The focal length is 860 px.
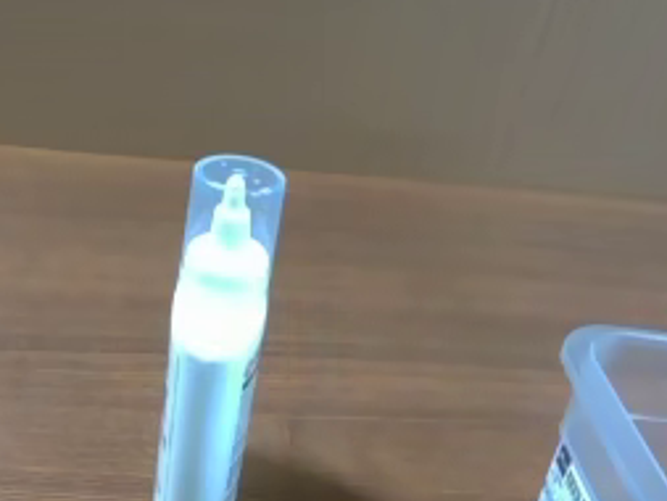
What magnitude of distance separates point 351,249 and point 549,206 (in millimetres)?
189

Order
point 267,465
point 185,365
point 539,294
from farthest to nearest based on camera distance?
point 539,294 > point 267,465 > point 185,365

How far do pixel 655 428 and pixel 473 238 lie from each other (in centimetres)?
27.8

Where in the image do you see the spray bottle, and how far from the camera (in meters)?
(220, 362), 0.268 meters

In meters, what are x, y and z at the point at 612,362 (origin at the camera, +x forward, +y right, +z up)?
(0.308, 0.092, -0.038)

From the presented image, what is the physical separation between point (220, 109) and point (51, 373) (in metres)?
0.283

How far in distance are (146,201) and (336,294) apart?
149mm

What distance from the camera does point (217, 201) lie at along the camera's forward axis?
272 millimetres

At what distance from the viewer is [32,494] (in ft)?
1.039

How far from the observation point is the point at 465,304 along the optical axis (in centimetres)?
51.4

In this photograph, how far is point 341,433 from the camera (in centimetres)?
38.9

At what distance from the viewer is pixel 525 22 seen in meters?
0.622

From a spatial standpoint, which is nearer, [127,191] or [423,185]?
[127,191]

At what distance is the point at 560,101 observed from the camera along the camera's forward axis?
25.84 inches

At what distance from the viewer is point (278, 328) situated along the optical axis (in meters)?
0.453

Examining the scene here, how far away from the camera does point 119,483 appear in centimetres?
33.1

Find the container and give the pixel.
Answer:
(660,449)

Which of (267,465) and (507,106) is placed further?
(507,106)

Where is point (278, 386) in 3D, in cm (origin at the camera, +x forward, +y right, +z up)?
(40.9, -2.7, -6.5)
